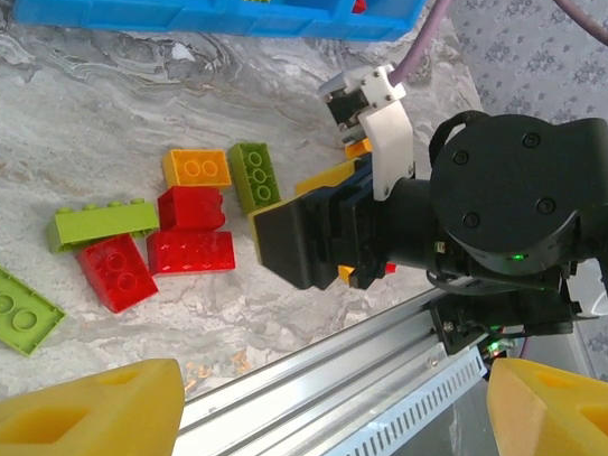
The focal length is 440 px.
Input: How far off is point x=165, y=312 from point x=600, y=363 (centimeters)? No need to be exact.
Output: 79 cm
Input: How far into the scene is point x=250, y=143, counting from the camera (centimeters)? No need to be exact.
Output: 40 cm
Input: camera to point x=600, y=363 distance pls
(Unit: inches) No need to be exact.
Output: 30 in
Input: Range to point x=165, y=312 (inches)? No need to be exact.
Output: 13 in
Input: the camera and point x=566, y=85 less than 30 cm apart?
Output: no
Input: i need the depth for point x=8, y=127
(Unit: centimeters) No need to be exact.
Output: 30 cm
